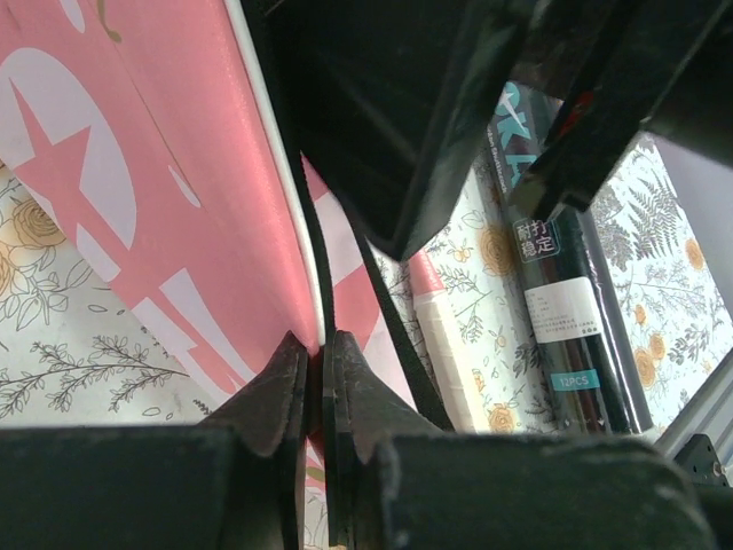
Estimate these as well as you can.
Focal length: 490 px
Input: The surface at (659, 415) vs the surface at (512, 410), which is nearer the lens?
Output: The surface at (512, 410) is the nearer one.
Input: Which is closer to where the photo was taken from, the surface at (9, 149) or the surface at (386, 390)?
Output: The surface at (386, 390), by the look of it.
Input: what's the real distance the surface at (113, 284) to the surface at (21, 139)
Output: My estimate is 7.4 cm.
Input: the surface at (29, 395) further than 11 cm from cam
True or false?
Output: true
